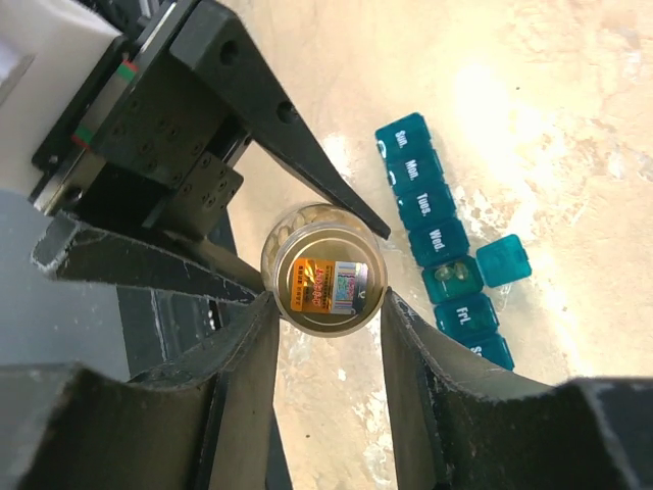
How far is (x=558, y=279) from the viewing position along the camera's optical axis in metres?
0.280

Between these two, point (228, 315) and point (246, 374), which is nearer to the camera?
point (246, 374)

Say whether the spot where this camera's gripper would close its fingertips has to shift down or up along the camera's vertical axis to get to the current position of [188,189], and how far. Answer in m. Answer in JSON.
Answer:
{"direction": "up", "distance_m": 0.045}

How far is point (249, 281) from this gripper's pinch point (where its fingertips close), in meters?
0.047

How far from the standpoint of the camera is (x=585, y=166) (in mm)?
280

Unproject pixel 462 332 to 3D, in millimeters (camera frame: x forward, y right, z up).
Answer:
(278, 89, -56)

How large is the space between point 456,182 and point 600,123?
0.105 meters

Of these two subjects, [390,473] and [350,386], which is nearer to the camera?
[390,473]

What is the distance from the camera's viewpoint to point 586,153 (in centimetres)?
28.1

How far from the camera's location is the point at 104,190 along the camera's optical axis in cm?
14.3

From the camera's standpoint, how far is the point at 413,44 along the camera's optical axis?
0.337 m

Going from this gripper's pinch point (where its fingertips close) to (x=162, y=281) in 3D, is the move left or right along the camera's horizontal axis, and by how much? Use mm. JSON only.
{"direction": "left", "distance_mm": 63}

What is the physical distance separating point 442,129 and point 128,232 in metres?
0.257

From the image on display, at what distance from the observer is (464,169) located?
0.311m

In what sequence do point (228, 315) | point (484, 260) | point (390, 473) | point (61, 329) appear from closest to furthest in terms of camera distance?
point (390, 473)
point (484, 260)
point (228, 315)
point (61, 329)

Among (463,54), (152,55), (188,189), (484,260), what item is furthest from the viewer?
(463,54)

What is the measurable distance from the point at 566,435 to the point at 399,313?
8.6 cm

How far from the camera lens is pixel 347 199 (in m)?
0.178

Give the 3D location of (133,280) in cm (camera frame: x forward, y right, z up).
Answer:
(14.3, -7.2, -1.0)

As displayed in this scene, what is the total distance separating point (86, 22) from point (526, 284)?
0.939ft

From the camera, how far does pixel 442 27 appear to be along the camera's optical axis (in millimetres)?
329

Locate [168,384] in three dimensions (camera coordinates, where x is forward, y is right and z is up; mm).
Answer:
(33, -14, -11)

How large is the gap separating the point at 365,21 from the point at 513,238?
0.239 m

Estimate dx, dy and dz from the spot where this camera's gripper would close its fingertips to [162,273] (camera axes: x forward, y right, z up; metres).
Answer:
(0.001, -0.063, 0.010)

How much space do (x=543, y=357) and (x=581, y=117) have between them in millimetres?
173

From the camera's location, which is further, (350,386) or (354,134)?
(354,134)

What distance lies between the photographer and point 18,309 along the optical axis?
0.480 metres
